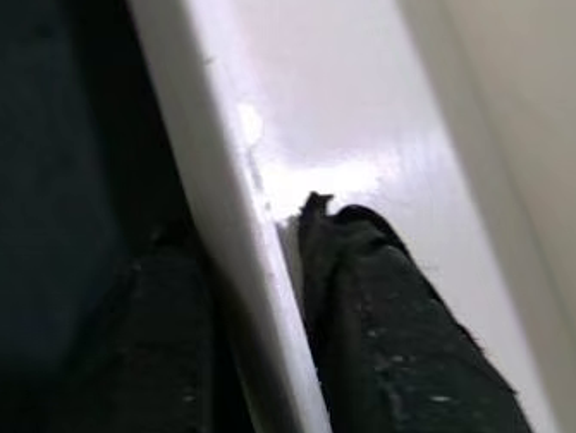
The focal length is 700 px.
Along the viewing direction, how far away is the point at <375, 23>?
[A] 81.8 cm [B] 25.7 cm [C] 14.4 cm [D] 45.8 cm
[C]
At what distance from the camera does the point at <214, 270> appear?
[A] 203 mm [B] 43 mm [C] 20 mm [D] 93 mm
[D]
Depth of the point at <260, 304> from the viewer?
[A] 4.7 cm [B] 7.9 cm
[B]
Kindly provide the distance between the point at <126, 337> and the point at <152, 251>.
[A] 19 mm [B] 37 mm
[A]
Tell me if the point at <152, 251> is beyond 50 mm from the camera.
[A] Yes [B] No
[A]
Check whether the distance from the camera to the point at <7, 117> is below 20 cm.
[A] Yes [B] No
[A]
